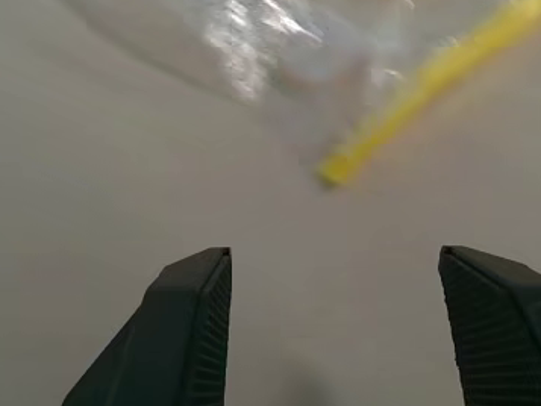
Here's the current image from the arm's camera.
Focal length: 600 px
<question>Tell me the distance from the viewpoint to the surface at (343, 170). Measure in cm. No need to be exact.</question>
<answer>16</answer>
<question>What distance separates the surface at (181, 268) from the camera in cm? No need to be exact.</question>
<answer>9</answer>
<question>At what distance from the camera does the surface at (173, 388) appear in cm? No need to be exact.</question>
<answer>6</answer>
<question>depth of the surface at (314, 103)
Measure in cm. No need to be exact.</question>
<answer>18</answer>
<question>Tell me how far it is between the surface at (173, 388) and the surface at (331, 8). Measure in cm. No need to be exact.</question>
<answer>18</answer>
